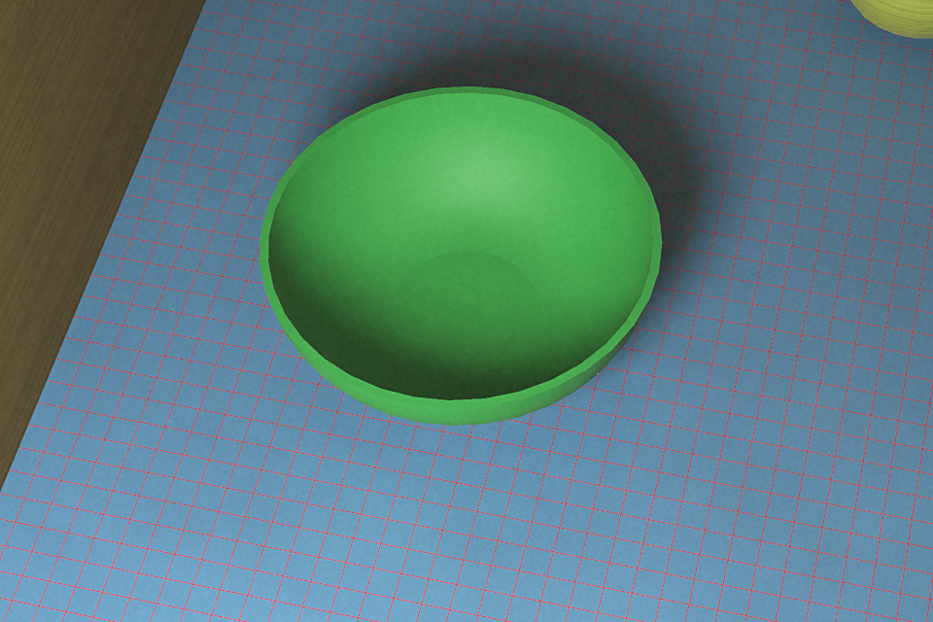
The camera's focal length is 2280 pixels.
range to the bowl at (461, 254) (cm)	82.0
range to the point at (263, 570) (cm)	75.2
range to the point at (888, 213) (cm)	82.8
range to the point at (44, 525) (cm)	76.6
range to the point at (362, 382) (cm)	73.8
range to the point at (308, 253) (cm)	80.0
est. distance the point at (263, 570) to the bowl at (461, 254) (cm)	14.1
